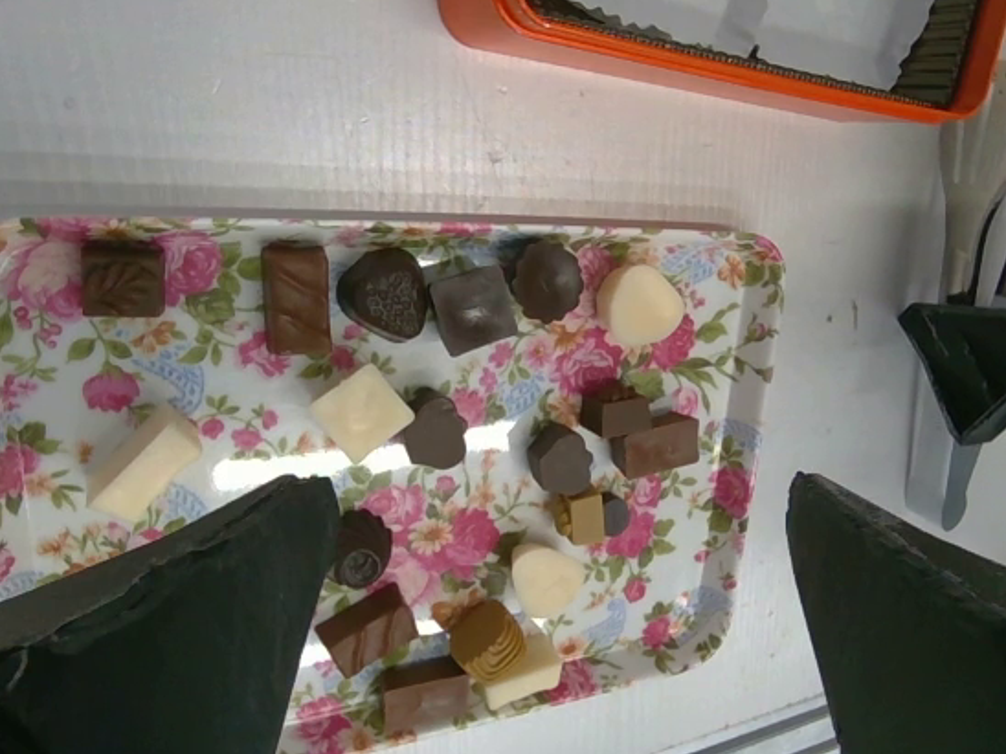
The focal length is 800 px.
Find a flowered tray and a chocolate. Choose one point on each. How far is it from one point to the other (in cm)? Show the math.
Flowered tray: pixel (67, 375), depth ≈ 24.8 cm
Chocolate: pixel (380, 288), depth ≈ 26.7 cm
Gap in the image plane ≈ 9.9 cm
Depth gap = 26.7 − 24.8 = 1.9 cm
Distance = √(gap in the image plane² + depth gap²) = √(9.9² + 1.9²) = 10.1 cm
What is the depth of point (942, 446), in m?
0.45
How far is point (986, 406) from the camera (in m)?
0.35
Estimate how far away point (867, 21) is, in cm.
32.9
